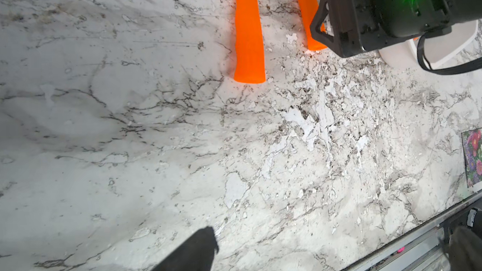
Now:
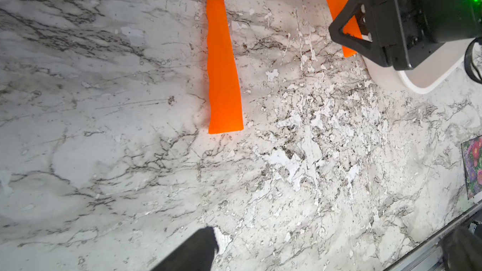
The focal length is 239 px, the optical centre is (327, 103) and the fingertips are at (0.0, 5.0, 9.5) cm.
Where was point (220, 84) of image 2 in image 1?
[246, 37]
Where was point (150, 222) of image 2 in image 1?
[176, 157]
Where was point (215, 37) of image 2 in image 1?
out of view
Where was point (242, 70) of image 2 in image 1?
[265, 29]
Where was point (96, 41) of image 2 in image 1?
out of view
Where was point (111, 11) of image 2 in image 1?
out of view
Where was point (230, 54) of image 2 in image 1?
[256, 11]
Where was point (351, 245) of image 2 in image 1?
[359, 213]
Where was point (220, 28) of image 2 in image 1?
out of view
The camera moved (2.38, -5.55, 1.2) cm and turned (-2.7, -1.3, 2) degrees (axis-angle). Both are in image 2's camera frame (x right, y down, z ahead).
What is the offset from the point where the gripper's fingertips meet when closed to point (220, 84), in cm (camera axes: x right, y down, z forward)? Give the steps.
Same point in image 1: (246, 37)
Lens distortion: small
Corrected for the turn = (246, 37) rotated by (2.7, 1.3, -2) degrees = (248, 28)
Shift in y = 28 - 84 = -56 px
Pixels from centre = 28 - 103 = -75 px
Depth = (focal length · move down - pixels from centre · move ahead) / shift = (239 · (-5.55) - (-75) · 1.2) / (-56) = (-1326.45 - (-90)) / (-56) = -1236.45 / (-56) = 22.1 cm
Right of the camera ≈ -9.9 cm
Down from the camera ≈ -1.6 cm
From the fingertips = (right, down, depth) - fingertips = (-9.9, -1.6, 22.1) - (0.0, 5.0, 9.5) = (-9.9, -6.6, 12.6) cm
Between the fingers? no
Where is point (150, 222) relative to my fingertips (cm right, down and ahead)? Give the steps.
Same point in image 1: (176, 157)
Lens distortion: small
Corrected for the turn = (176, 157) rotated by (2.7, 1.3, -2) degrees = (187, 150)
Shift in y = 150 - 222 = -72 px
Pixels from centre = 150 - 103 = 47 px
Depth = (focal length · move down - pixels from centre · move ahead) / shift = (239 · (-5.55) - 47 · 1.2) / (-72) = (-1326.45 - 56.4) / (-72) = -1382.85 / (-72) = 19.2 cm
Right of the camera ≈ -14.3 cm
Down from the camera ≈ 9.1 cm
From the fingertips = (right, down, depth) - fingertips = (-14.3, 9.1, 19.2) - (0.0, 5.0, 9.5) = (-14.3, 4.1, 9.7) cm
Between the fingers? no
